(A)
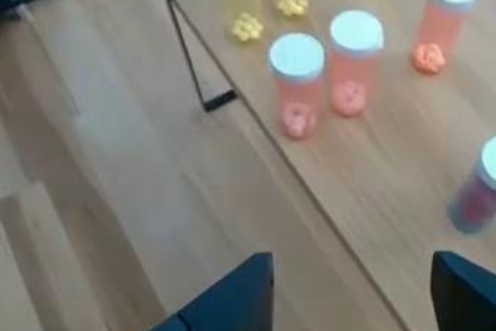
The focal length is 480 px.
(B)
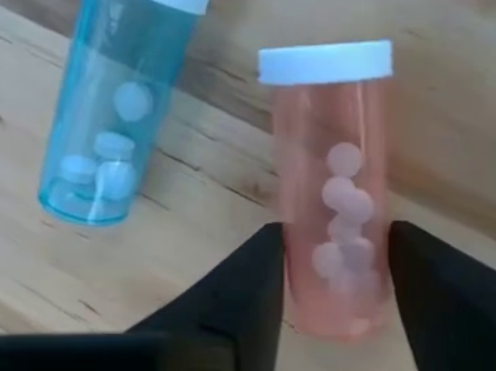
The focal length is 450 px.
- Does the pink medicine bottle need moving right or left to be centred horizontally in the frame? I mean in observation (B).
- left
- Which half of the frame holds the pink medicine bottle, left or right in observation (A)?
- right
